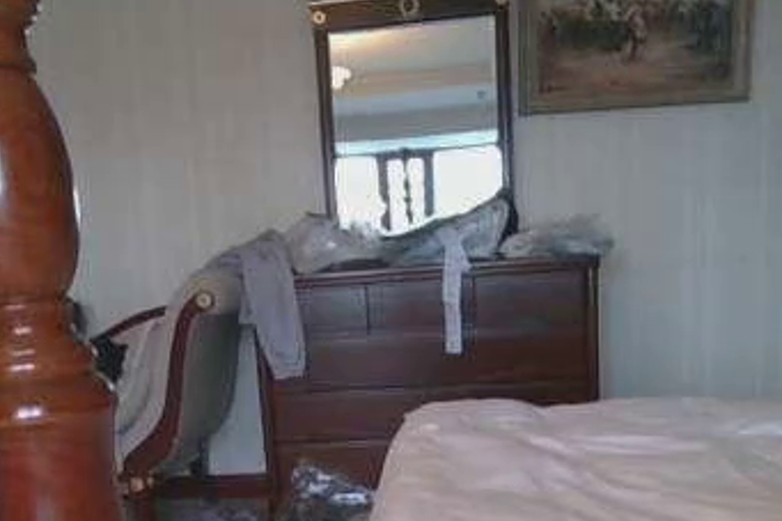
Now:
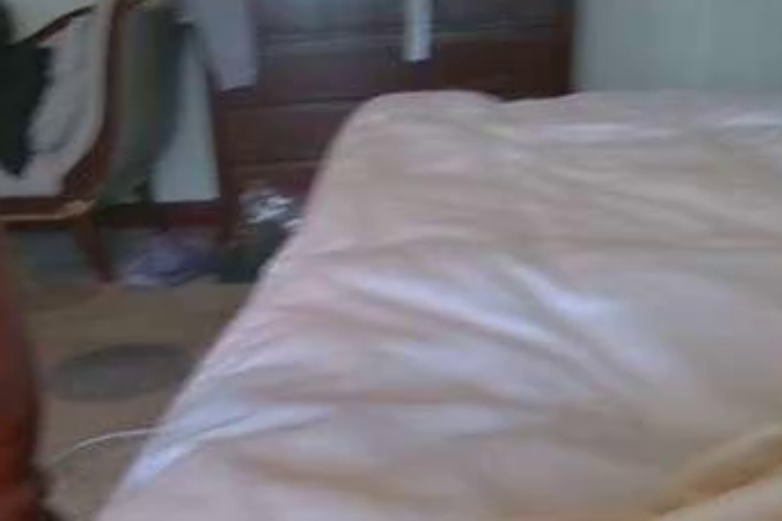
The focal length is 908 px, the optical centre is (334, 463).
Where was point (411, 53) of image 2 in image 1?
[448, 348]
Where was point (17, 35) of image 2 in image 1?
[93, 330]
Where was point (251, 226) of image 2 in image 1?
[298, 500]
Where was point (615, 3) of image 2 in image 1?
[629, 301]
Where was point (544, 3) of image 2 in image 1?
[565, 305]
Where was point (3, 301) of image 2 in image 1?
out of view
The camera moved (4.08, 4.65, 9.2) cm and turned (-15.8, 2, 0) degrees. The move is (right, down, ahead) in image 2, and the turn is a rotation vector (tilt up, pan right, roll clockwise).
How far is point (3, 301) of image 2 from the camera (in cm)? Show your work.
Same point in image 1: out of view, so can't triangulate
Estimated depth ~ 53.8 cm
